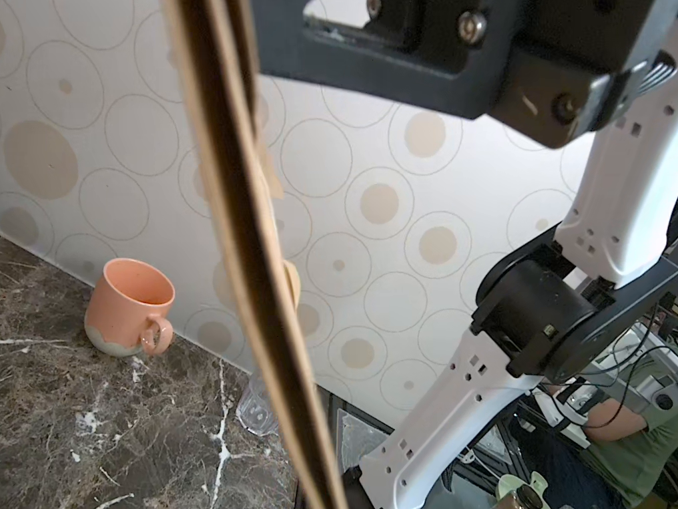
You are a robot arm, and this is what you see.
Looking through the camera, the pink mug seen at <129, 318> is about 0.550 m away.
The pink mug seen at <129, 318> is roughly 0.102 m across.
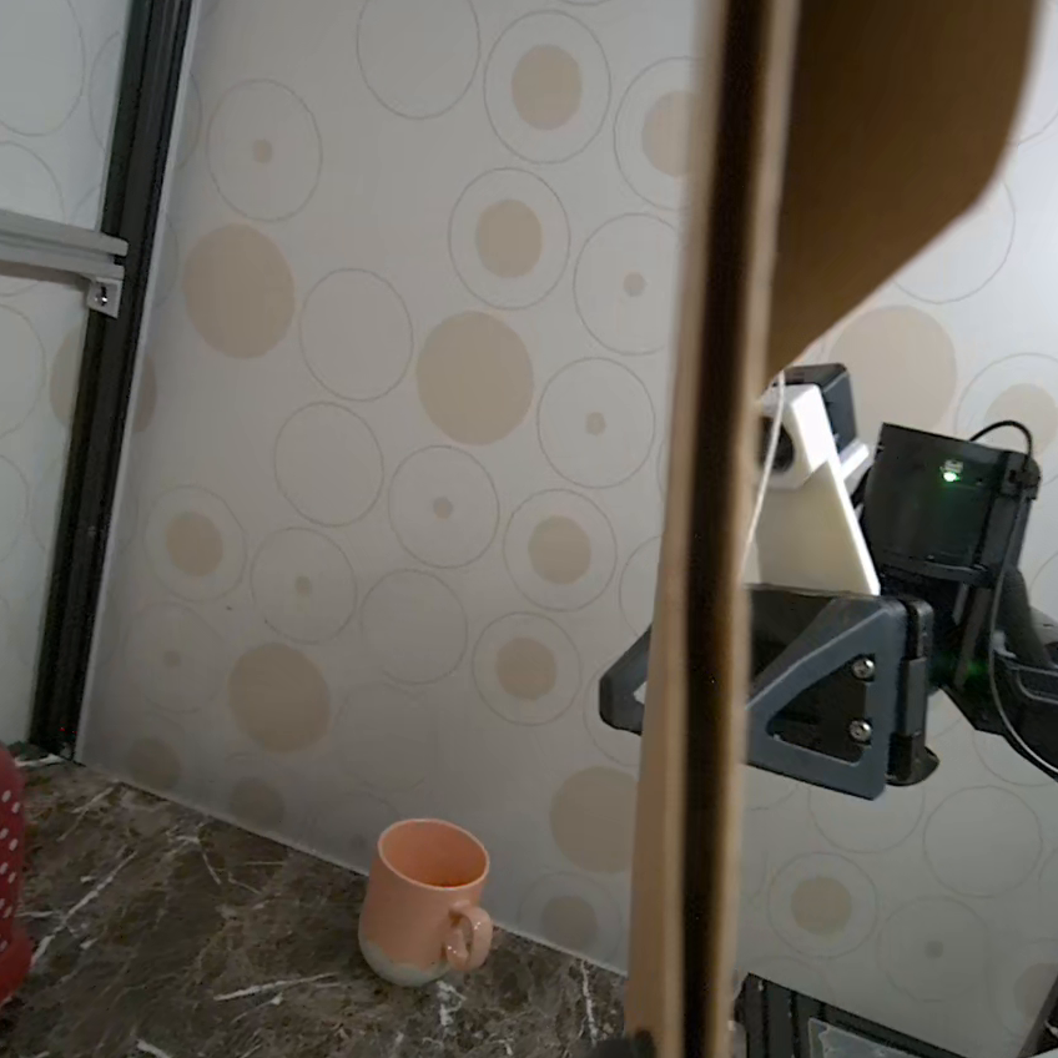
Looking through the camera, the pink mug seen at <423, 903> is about 0.635 m away.
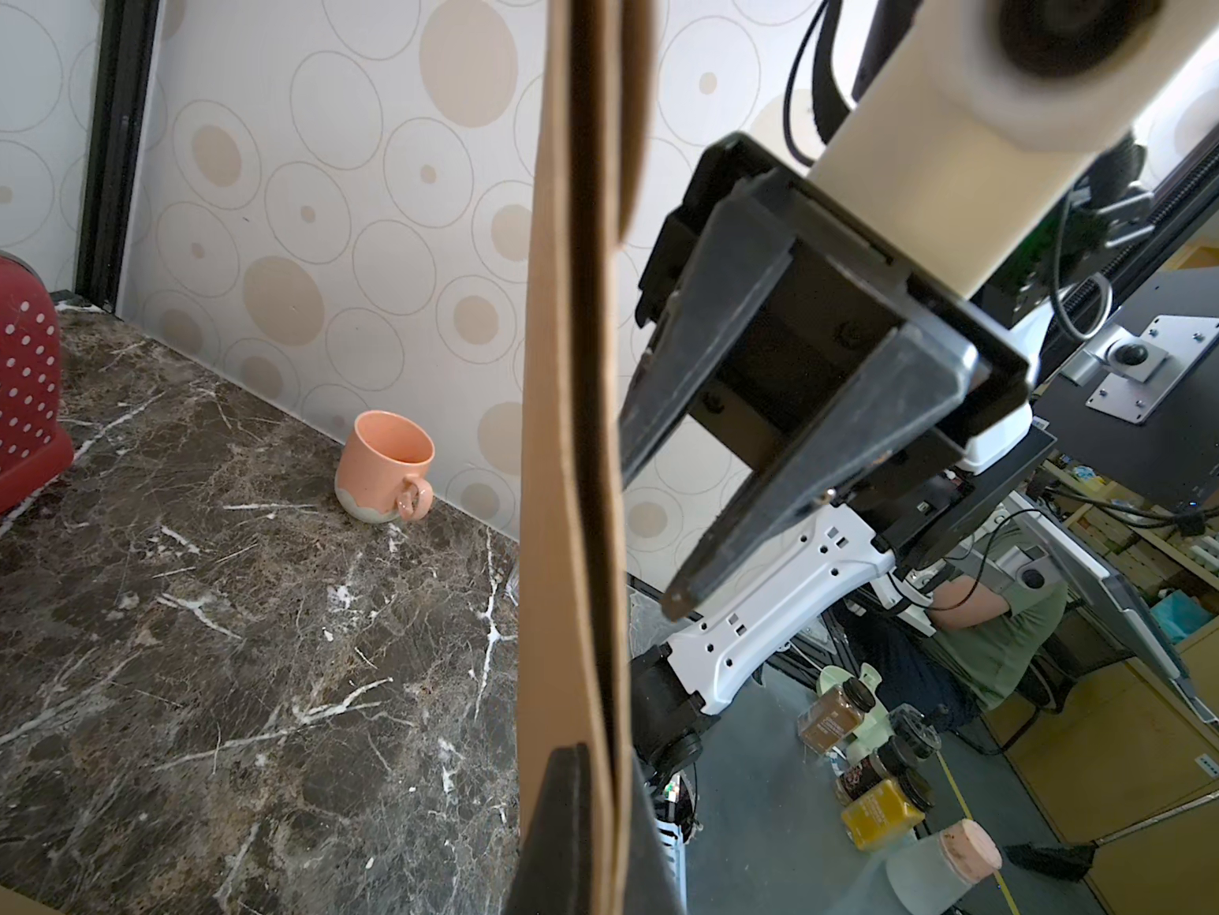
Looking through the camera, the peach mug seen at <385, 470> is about 0.560 m away.
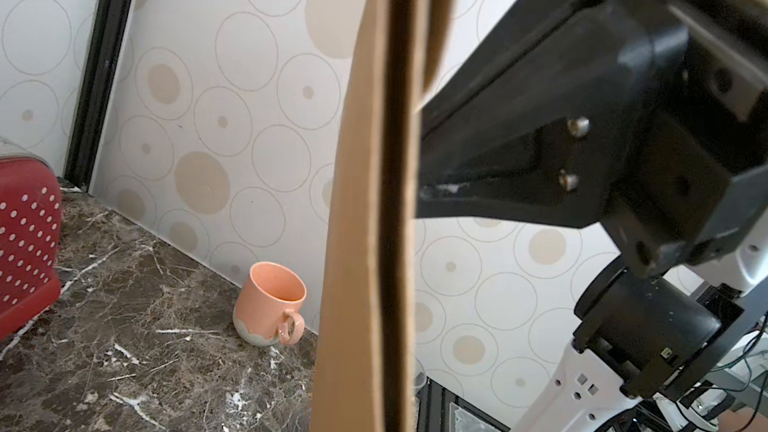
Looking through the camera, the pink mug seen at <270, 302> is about 0.597 m away.
